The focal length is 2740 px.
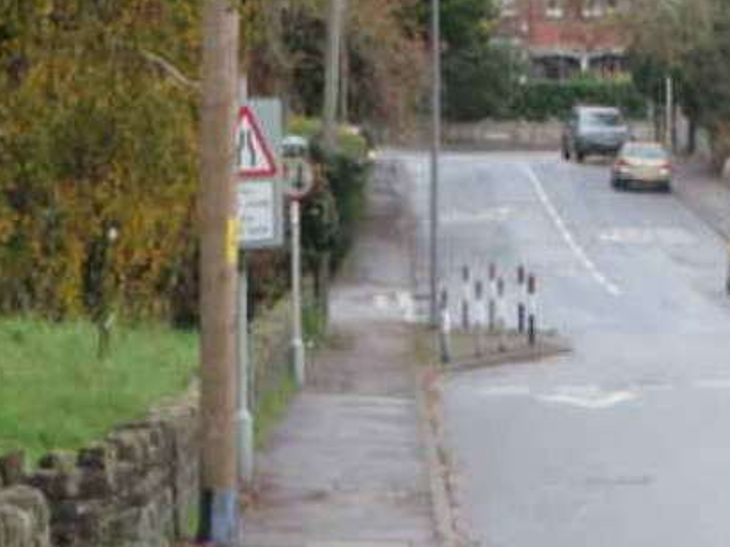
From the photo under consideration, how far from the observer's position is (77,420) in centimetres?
2119

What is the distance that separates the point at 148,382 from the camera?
80.0 ft

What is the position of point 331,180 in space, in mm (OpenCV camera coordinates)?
(-651, -1799, 52774)

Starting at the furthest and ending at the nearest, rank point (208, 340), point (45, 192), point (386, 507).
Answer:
point (45, 192) > point (386, 507) > point (208, 340)

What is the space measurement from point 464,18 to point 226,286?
50138 millimetres

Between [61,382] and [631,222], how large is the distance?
53.6m

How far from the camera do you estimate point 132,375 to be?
24847mm

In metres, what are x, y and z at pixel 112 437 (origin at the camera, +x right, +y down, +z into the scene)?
(-1.54, 1.01, 16.78)

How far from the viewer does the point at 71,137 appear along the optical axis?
2744cm

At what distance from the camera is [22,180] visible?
86.8 ft

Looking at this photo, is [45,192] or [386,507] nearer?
[386,507]

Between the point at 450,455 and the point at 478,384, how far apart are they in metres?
10.9

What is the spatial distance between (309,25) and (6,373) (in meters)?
35.6

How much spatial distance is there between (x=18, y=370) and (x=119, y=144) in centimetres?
446

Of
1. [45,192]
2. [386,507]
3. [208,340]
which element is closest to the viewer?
[208,340]

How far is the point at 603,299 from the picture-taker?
56.6 meters

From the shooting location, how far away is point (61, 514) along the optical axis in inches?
617

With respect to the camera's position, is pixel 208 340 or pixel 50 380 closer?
pixel 208 340

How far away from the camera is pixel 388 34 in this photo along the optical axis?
6297 cm

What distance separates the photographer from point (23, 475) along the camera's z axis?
598 inches

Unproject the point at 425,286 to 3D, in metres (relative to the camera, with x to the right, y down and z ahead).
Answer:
(1.31, 0.29, 59.25)

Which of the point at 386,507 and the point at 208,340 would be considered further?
the point at 386,507

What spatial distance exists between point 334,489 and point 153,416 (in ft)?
15.1
